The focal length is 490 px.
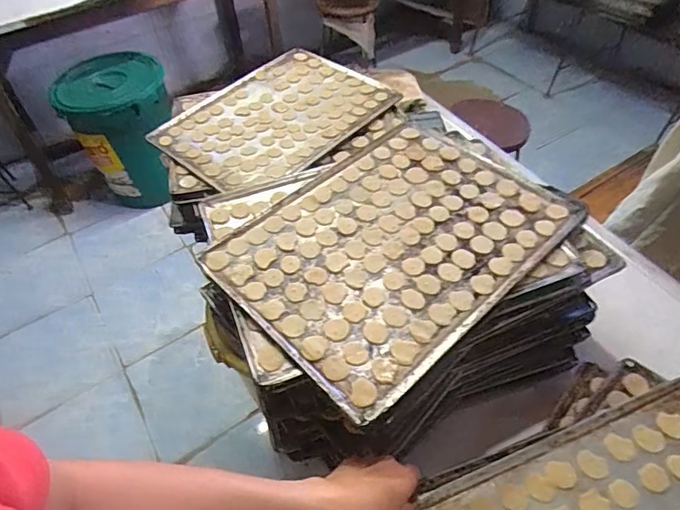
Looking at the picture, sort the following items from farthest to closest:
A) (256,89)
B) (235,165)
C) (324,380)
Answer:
(256,89) > (235,165) > (324,380)

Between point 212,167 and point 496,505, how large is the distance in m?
0.724

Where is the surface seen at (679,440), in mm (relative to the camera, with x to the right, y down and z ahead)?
(421, 231, 627)

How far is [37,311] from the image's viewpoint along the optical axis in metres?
1.984

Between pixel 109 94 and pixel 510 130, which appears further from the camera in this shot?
pixel 109 94

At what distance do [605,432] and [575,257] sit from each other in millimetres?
225

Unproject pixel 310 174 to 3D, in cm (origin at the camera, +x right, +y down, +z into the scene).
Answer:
(-4.8, -12.9, 78.0)

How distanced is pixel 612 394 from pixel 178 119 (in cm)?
94.1

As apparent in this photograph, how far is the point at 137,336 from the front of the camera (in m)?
1.764

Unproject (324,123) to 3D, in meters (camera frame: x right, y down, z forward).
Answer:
(-0.034, -0.274, 1.020)

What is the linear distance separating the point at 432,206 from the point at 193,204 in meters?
0.446

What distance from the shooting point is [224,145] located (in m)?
0.988

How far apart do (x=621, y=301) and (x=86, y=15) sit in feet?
7.118

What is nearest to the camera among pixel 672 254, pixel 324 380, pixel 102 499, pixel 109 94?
pixel 102 499

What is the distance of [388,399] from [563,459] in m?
0.254

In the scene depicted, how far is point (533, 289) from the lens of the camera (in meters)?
0.630

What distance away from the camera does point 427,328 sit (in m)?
0.587

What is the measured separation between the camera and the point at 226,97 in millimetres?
1094

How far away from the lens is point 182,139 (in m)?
1.003

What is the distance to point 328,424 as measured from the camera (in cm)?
58.5

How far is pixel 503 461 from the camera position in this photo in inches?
23.89

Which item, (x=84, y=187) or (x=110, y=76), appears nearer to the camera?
(x=110, y=76)

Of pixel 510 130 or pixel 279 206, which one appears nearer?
pixel 279 206
